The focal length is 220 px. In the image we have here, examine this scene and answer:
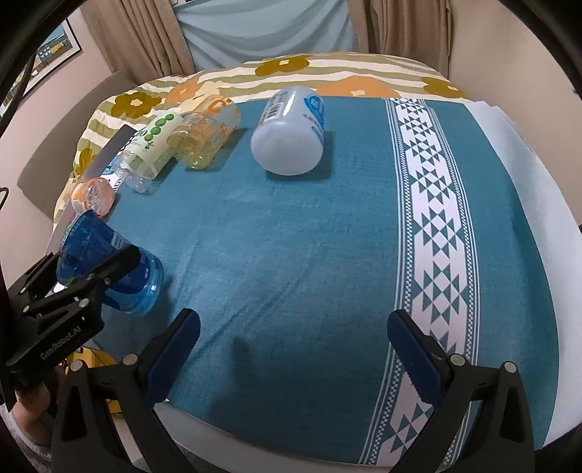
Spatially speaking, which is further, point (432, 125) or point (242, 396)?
point (432, 125)

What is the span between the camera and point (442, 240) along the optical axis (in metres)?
0.146

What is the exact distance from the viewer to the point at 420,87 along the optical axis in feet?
1.839

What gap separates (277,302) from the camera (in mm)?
151

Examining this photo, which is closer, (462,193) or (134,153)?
(462,193)

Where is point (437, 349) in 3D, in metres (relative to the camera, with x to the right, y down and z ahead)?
(0.058, 0.041, 0.069)

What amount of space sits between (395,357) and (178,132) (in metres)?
0.275

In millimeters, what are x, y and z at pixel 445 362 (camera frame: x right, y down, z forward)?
(57, 43, 61)

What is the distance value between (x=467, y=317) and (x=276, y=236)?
0.159 m

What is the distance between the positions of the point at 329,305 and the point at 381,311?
1.38 inches

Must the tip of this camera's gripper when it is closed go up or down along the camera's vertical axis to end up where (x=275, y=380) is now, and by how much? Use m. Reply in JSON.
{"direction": "down", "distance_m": 0.049}

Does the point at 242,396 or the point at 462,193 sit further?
the point at 462,193

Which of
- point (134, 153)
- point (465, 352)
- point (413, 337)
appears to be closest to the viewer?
point (413, 337)

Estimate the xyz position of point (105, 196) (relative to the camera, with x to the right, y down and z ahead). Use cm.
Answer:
(-27.1, -7.4, 23.5)

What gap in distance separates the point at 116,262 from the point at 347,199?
18.4 cm

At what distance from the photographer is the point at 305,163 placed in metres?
0.181

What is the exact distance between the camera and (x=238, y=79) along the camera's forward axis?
785 mm

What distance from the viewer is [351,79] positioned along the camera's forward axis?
2.061 ft

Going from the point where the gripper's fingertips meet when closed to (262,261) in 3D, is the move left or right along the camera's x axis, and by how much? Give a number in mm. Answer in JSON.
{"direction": "left", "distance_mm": 24}

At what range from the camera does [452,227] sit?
148 mm

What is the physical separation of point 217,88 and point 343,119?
88.4cm

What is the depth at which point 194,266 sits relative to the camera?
0.582 ft

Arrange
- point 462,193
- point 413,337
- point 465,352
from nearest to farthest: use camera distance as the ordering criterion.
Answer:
point 413,337, point 465,352, point 462,193

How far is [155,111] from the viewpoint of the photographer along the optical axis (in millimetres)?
855

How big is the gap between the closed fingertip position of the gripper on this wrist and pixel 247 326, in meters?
0.041

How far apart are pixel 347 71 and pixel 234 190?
83.0 cm

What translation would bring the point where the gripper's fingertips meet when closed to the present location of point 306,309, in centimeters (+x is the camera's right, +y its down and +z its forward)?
(0.9, 0.5, 1.6)
